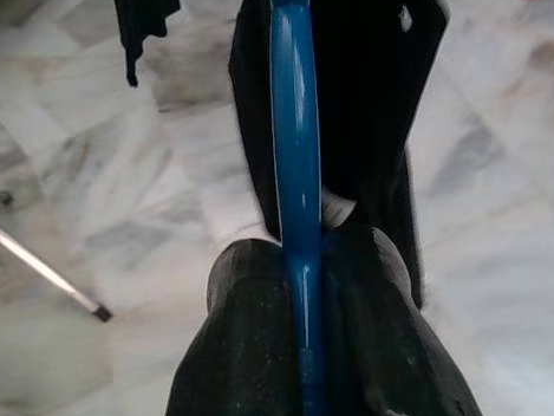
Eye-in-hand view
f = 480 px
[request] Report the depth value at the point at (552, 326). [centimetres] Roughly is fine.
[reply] 75
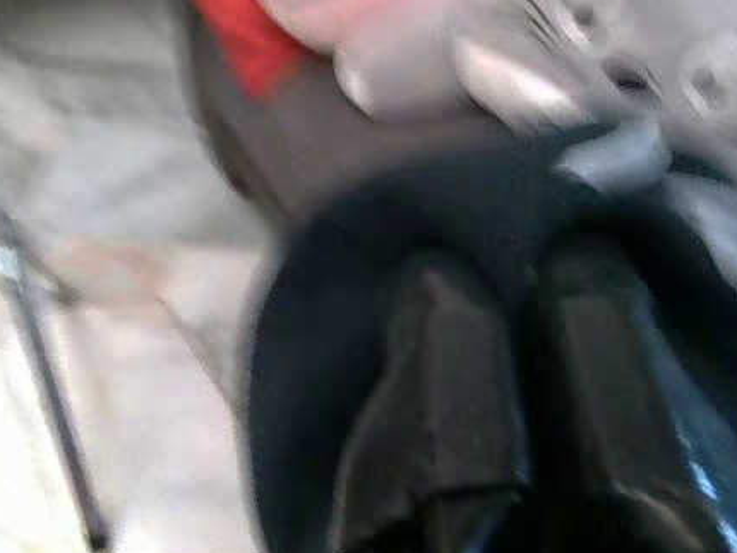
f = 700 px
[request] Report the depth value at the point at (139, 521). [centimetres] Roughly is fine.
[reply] 84
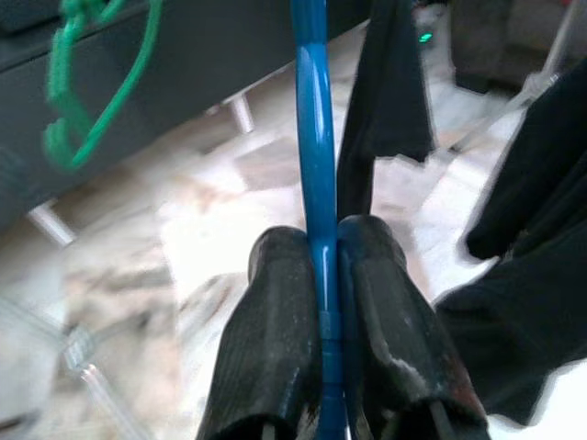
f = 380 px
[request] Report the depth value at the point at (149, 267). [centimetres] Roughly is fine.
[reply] 104
